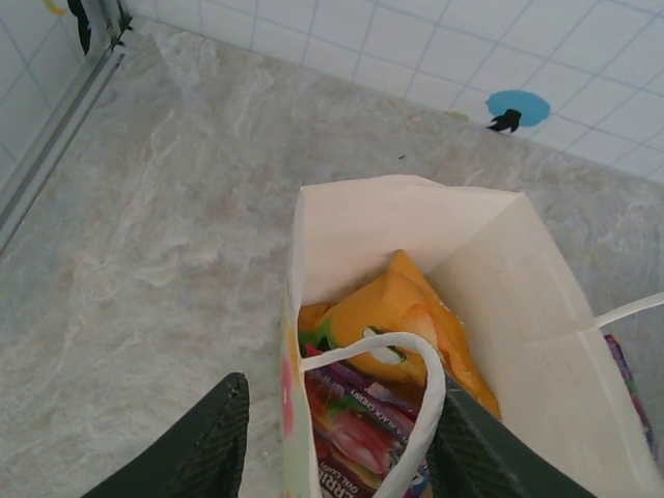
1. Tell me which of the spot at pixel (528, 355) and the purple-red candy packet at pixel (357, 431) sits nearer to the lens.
the spot at pixel (528, 355)
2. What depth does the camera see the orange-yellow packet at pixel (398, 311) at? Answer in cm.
27.9 centimeters
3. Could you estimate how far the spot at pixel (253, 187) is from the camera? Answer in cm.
47.1 centimeters
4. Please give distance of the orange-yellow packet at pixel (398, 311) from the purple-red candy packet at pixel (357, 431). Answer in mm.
93 millimeters
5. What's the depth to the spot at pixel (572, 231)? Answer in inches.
21.2 inches
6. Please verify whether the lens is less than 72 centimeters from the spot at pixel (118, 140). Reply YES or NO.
YES
